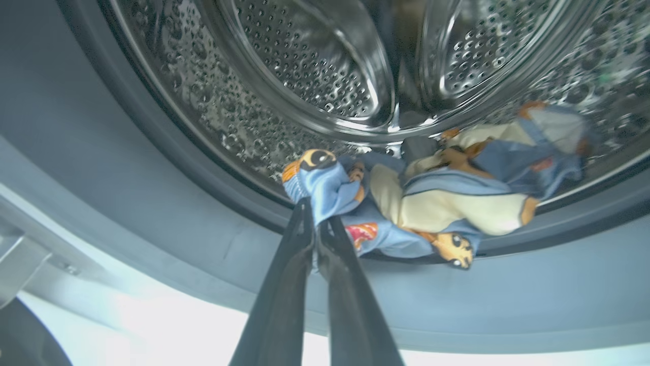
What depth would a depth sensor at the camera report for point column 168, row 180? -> 0.139 m
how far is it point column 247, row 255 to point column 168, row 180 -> 0.066 m
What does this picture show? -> It shows a two-fingered gripper reaching for a patterned cloth in a washing machine drum.
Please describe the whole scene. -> A gripper with two dark fingers reaches into the opening of a front-loading washing machine. Its tips are at a crumpled blue and cream cloth with a colorful cartoon-like print, which lies along the lower edge of the shiny, perforated metal drum. A smooth grey rubber seal surrounds the opening, with white surfaces outside it.
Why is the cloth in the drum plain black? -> It isn't; it's blue and cream with a colorful print.
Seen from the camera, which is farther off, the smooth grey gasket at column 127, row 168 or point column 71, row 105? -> the smooth grey gasket at column 127, row 168
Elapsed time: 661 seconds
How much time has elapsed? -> 661 seconds
